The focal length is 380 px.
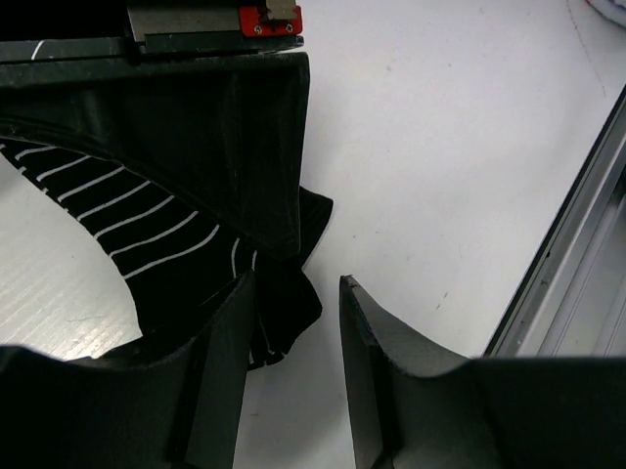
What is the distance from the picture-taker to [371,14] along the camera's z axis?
0.24 m

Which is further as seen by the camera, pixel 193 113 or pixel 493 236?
pixel 493 236

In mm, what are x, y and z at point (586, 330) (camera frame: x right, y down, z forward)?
(156, 53, 215)

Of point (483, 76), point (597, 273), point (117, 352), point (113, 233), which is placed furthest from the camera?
point (483, 76)

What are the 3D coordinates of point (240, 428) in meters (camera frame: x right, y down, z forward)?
(-0.029, 0.079, 0.157)

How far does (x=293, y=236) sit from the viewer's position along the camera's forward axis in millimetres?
155

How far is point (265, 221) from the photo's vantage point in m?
0.15

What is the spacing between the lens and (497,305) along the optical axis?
0.21 m

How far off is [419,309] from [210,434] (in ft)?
0.43

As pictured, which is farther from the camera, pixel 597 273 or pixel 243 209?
pixel 597 273

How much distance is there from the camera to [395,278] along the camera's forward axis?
194 mm

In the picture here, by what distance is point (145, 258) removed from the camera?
16.2 centimetres

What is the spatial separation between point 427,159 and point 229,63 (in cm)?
14.3

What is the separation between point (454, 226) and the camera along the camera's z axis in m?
0.21

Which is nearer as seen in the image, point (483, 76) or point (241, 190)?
point (241, 190)

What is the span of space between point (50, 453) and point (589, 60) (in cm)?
37.6

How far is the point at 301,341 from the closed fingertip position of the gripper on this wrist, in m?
0.04

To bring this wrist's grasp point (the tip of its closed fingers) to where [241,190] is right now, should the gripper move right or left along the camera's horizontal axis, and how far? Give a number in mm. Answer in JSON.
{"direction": "left", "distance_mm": 19}

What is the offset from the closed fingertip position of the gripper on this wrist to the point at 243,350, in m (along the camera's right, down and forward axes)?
(-0.016, 0.018, -0.027)

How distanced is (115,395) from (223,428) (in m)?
0.06

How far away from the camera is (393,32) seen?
239 mm

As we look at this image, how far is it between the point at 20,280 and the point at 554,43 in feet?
1.18

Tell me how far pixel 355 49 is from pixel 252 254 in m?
0.14

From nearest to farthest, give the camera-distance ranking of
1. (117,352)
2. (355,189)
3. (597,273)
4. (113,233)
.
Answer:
(117,352) → (113,233) → (355,189) → (597,273)

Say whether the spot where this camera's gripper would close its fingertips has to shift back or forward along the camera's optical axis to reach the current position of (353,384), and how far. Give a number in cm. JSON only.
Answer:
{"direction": "back", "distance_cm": 5.1}

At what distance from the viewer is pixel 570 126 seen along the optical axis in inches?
10.26

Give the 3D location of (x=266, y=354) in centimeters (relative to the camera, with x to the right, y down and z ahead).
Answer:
(-1.9, 5.0, 16.3)
